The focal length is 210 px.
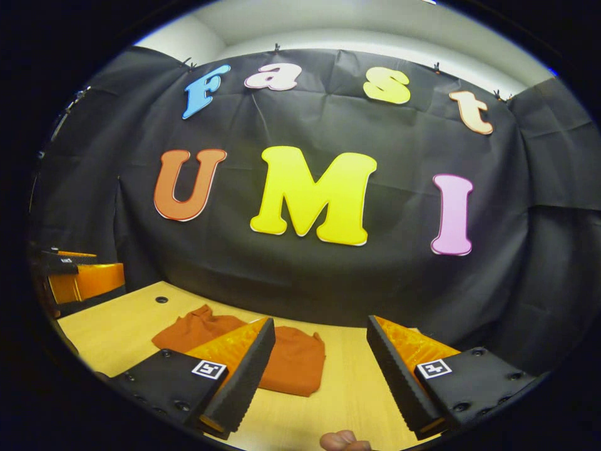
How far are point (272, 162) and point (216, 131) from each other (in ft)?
0.94

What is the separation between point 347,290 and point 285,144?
55.4 cm

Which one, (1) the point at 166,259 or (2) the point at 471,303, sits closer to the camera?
(2) the point at 471,303

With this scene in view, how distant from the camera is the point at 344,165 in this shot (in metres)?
0.56

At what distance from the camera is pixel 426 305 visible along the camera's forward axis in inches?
21.73

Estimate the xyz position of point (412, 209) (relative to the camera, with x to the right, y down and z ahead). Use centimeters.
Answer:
(33.6, -5.7, 53.5)

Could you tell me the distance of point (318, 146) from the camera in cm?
56.8

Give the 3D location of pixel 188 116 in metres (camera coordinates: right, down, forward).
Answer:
(-0.465, -0.491, 0.603)

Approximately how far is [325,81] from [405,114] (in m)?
0.33

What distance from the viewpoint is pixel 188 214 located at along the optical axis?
62.7 centimetres

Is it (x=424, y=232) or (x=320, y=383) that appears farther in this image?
(x=424, y=232)

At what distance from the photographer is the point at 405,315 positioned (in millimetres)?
576

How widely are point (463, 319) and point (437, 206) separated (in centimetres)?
51.2

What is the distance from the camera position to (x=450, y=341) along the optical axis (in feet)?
1.63

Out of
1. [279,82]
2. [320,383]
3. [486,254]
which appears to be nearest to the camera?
[320,383]

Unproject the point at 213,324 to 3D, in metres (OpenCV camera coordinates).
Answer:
(-0.286, 0.350, 0.524)

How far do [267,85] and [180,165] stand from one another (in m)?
0.47

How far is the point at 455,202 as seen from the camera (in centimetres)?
50.6

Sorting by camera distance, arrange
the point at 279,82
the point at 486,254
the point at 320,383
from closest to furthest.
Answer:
1. the point at 320,383
2. the point at 486,254
3. the point at 279,82

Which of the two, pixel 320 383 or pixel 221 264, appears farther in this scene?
pixel 221 264

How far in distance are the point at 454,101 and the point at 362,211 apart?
71.2cm

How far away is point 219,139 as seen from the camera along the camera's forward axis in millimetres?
618

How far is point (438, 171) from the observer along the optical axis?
0.52 meters
